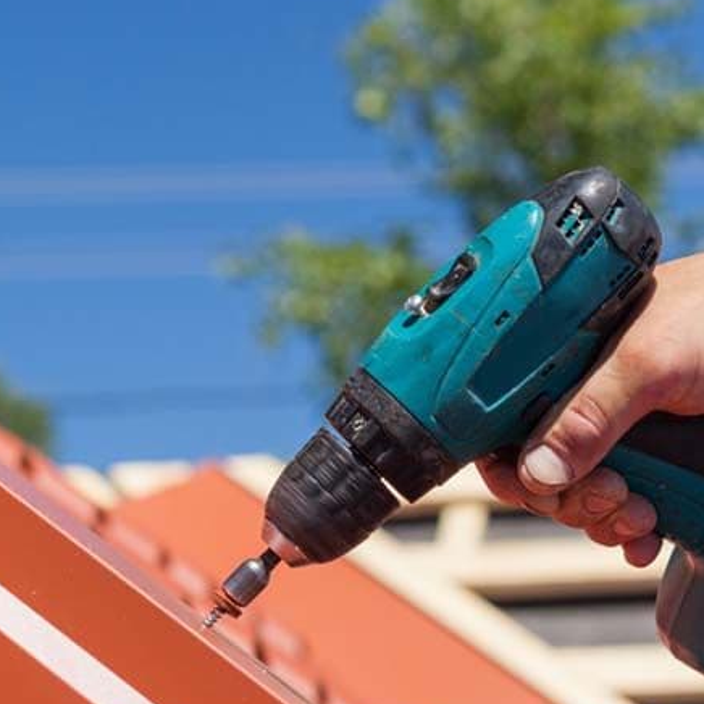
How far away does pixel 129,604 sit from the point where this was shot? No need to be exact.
approx. 84 centimetres
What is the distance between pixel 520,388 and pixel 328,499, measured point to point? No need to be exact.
approx. 8 centimetres
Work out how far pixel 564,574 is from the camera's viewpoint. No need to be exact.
approx. 157 centimetres
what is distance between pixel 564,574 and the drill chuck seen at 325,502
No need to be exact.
approx. 57 centimetres
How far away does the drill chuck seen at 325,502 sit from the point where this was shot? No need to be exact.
approx. 101 centimetres
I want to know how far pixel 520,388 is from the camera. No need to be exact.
approx. 101 centimetres
